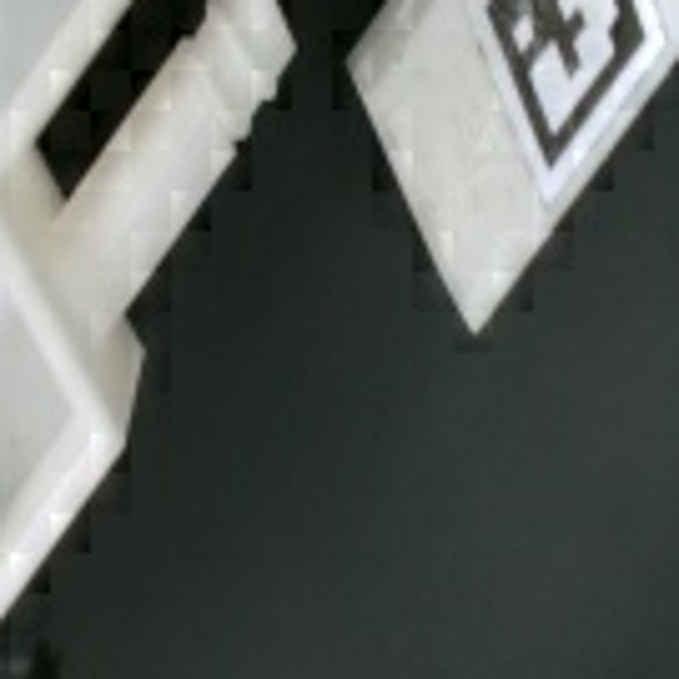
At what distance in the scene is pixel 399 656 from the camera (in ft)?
0.591

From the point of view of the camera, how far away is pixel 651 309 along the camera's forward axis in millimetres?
174

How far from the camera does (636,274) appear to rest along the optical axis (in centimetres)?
17.2

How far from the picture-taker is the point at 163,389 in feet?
0.535

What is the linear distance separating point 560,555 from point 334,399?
0.057 metres

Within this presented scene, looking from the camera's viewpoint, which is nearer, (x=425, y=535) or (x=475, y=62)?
(x=475, y=62)

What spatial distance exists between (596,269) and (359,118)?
5.5 centimetres

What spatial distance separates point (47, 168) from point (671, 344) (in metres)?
0.133

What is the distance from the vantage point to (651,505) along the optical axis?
182 mm

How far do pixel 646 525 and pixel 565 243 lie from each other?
0.143 ft

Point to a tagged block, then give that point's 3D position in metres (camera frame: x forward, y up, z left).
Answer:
[550,27], at (0.130, 0.029, -0.035)

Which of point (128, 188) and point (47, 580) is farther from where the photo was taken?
point (47, 580)

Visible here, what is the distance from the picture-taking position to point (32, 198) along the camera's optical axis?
0.456 ft

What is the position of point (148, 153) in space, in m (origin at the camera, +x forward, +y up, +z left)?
(0.135, 0.018, 0.033)

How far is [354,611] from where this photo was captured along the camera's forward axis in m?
0.177

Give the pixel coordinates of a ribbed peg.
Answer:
(198, 77)

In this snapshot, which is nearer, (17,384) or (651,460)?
(17,384)

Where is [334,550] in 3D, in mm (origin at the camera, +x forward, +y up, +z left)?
(174, -26, 1)

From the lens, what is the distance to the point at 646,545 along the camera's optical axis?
183mm
